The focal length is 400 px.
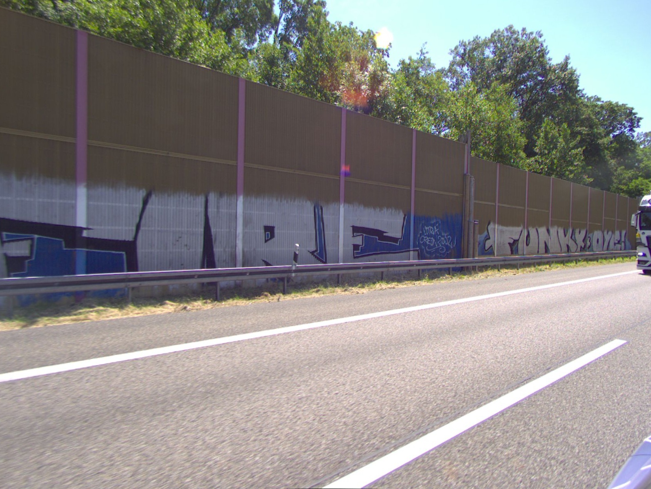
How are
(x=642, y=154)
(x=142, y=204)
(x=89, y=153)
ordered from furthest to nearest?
(x=642, y=154) > (x=142, y=204) > (x=89, y=153)

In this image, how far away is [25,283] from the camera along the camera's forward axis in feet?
24.2

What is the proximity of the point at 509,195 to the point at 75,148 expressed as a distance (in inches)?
923

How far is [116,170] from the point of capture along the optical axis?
9863 millimetres

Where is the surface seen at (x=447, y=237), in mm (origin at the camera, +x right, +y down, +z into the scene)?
(5647, -310, 18571)

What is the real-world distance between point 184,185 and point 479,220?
14129 millimetres

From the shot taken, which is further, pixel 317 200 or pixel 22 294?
pixel 317 200

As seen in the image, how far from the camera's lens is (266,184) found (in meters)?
12.5

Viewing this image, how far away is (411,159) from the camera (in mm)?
16790

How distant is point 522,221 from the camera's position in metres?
26.4

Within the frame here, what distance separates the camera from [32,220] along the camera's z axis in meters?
8.85

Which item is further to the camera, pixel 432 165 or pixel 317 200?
pixel 432 165

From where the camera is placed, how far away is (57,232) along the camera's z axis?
919 centimetres

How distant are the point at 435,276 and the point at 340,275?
3964 millimetres

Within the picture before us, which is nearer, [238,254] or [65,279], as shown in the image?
[65,279]

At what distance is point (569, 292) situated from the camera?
1138 centimetres

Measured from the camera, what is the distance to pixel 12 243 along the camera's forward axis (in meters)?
8.68

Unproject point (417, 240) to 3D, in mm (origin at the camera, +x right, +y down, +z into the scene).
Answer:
(3950, -169, 17228)

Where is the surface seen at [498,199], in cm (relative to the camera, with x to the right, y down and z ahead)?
(1052, -261, 2434)

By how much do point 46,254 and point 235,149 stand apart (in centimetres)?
530

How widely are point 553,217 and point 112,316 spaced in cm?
3034

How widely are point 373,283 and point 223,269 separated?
541 cm

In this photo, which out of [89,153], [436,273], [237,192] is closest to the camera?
[89,153]
